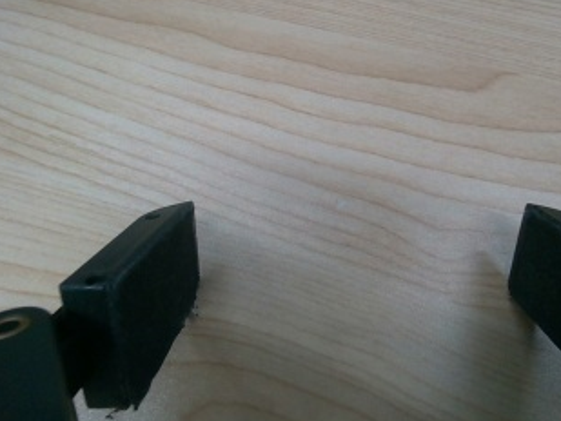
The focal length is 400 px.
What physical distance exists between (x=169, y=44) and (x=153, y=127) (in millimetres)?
39

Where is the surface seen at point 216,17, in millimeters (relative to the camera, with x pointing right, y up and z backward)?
(-24, 75, -154)

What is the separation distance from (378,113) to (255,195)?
0.049 metres

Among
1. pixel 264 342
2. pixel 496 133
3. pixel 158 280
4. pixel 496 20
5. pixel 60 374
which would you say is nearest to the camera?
pixel 60 374

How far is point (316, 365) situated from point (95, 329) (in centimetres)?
5.3

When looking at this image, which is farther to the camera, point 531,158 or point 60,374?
point 531,158

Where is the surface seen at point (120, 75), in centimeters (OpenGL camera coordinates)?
(-5.6, 4.8, -14.3)

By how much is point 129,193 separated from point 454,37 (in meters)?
0.125

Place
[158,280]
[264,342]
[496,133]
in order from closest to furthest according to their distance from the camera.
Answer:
[158,280] < [264,342] < [496,133]

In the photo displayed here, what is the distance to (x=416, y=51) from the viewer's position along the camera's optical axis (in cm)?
13.7

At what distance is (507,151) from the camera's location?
4.57 inches

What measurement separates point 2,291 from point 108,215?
0.106 ft

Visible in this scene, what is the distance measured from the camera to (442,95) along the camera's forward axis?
12.8 cm

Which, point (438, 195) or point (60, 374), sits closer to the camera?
point (60, 374)

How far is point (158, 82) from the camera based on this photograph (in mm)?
141

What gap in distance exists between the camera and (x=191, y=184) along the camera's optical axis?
121 millimetres

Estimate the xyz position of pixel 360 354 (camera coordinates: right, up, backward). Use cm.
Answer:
(2.0, -3.5, -9.6)

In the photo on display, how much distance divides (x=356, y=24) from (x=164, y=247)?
11.5cm

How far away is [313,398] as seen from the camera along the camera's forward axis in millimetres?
92

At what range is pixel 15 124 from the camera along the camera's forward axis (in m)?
0.137

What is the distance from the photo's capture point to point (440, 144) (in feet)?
0.391

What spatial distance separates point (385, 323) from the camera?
0.098 metres

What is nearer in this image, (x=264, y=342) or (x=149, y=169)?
(x=264, y=342)
